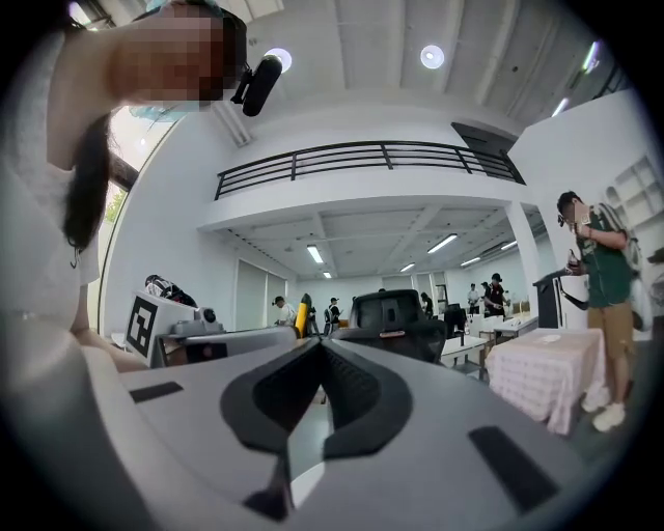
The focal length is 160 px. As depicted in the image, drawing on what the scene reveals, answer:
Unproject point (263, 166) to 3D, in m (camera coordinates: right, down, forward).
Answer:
(-1.105, -1.692, 2.332)

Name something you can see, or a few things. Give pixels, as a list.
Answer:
- knife (302, 315)

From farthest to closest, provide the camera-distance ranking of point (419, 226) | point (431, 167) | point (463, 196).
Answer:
point (419, 226), point (431, 167), point (463, 196)

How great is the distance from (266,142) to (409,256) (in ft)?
15.168

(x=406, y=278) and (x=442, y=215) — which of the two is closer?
(x=442, y=215)

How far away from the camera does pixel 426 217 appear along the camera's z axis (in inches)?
91.67

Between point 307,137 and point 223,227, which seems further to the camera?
point 307,137

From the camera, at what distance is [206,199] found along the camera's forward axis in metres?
2.154

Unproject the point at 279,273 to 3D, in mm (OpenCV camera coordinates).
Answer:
(-1444, 261, 4629)

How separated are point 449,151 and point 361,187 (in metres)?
2.106

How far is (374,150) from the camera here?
85.19 inches

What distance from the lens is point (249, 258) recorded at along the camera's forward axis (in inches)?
133.31

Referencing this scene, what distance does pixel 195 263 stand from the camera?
1.963 meters

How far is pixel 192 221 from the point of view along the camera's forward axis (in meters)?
1.897

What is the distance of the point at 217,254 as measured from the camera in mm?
2447

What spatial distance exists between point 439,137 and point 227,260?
478.7 cm

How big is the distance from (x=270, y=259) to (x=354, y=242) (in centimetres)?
232.9

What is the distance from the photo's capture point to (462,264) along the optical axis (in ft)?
13.313
